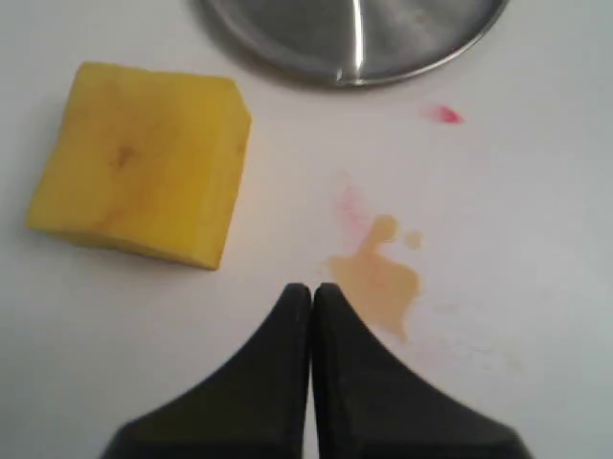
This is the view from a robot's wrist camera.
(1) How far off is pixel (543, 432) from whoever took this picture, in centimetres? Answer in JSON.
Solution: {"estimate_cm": 28.8}
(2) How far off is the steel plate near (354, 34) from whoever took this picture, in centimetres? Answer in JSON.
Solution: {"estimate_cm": 37.0}
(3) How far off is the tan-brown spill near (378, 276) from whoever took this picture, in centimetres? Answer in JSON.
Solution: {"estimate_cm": 31.9}
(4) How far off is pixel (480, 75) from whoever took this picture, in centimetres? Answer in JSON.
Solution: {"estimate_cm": 36.0}
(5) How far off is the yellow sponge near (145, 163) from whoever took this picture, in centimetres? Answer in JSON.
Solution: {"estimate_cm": 27.6}
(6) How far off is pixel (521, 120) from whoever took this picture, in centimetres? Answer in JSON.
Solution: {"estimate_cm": 34.8}
